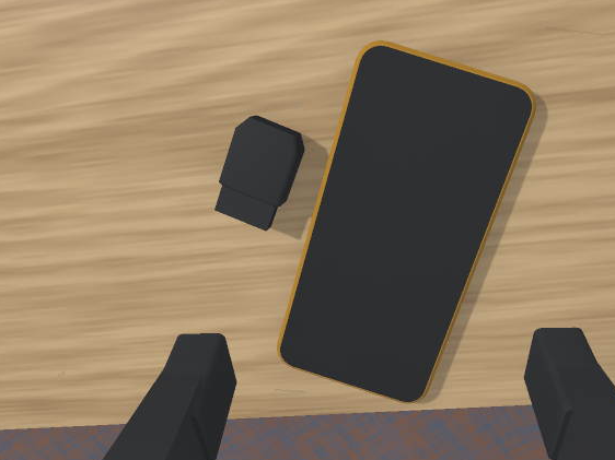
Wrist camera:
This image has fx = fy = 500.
[request] Give me the side offset to the plug seen at (258,170), measured from the fingertips. Roughly is fine.
[reply] Left: 5 cm
[request] Compute the distance along the gripper's forward axis from the finger tips to the phone seen at (402,219). Roughly is fine.
[reply] Approximately 10 cm
[request] Where is the phone seen at (402,219) left-right relative to the gripper fingers, and how far? Roughly is fine.
[reply] Right: 1 cm
[request] How far would my fingertips travel in a straight line to get to the spot at (39,342)? Roughly is fine.
[reply] Approximately 22 cm
[request] What's the remaining forward stroke to the plug seen at (258,170)? Roughly is fine.
[reply] Approximately 10 cm
